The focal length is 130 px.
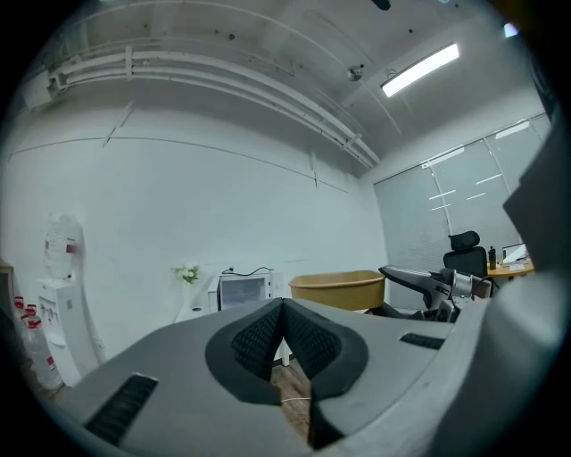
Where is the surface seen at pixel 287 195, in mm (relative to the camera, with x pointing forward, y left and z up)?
(1664, -22, 420)

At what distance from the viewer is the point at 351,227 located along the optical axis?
223.2 centimetres

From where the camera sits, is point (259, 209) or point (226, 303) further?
point (259, 209)

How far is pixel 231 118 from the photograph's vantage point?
1.492 metres

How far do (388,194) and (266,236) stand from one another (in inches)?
101.45

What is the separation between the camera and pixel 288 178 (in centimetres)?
173.3

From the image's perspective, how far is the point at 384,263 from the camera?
2.230 m

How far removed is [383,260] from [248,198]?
8.597 feet

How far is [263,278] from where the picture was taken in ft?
3.128

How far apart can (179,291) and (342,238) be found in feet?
6.966

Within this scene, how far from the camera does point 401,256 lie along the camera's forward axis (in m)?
2.010

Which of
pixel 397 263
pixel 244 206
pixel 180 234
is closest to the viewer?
pixel 180 234

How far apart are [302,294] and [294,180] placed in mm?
1763

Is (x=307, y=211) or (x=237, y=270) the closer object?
(x=237, y=270)

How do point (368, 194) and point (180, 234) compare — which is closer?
point (180, 234)

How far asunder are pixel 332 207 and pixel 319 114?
4.543 ft

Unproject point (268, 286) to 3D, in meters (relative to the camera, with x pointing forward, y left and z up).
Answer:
(0.948, 0.126, -0.436)

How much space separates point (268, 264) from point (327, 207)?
127.6 cm

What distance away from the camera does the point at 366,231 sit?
2504mm

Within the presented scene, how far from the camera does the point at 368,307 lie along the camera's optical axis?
174 mm

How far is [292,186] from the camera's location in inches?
68.39

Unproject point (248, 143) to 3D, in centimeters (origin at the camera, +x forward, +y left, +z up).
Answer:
(154.3, 48.5, 110.4)

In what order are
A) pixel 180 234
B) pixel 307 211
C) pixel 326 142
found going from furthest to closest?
1. pixel 326 142
2. pixel 307 211
3. pixel 180 234
